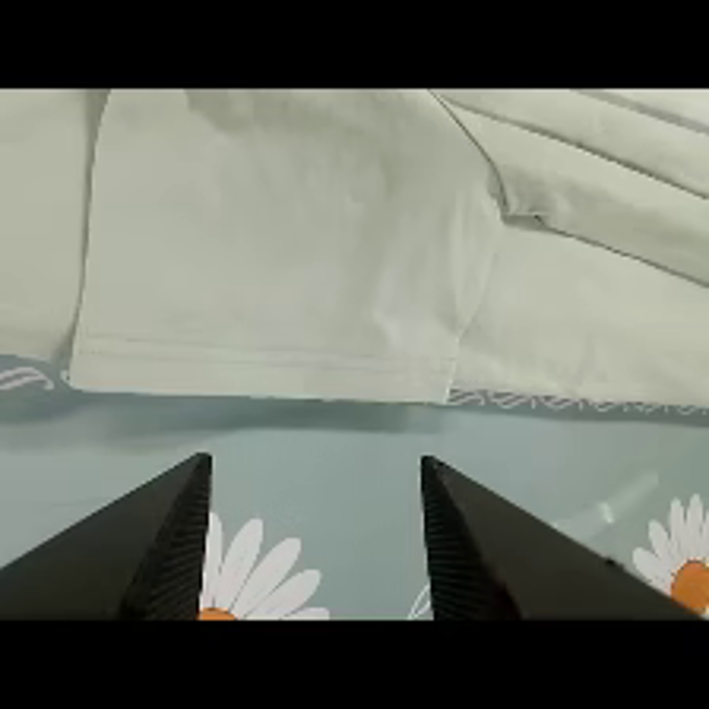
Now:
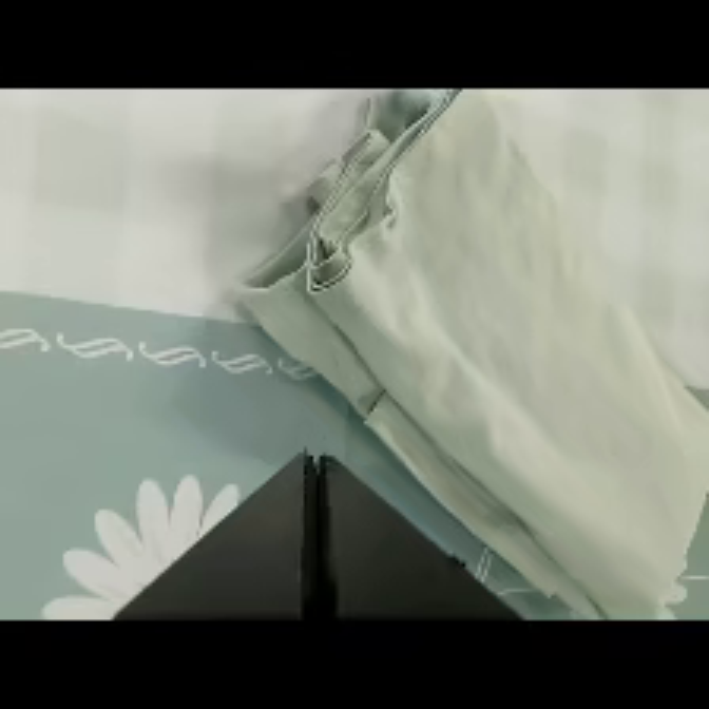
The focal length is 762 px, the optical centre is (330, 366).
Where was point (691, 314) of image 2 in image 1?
out of view
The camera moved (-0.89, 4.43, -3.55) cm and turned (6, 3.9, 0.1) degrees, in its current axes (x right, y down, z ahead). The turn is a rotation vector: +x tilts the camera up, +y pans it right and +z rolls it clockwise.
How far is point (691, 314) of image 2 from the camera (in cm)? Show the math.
In image 1: out of view, so can't triangulate
Depth ~ 53.5 cm
